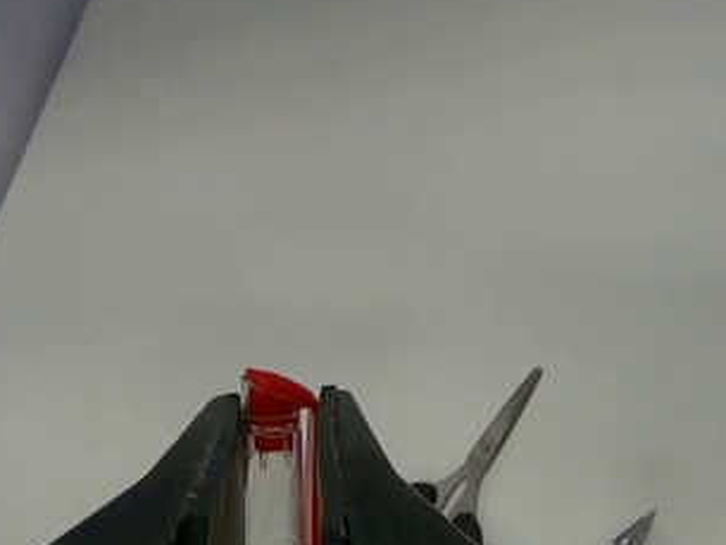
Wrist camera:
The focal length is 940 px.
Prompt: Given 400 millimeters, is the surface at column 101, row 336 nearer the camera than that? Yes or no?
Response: no

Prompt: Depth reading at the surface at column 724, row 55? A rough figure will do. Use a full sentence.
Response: From the lens, the surface at column 724, row 55 is about 405 millimeters away.

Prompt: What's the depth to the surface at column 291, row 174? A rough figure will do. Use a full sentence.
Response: From the look of it, the surface at column 291, row 174 is 552 millimeters from the camera.

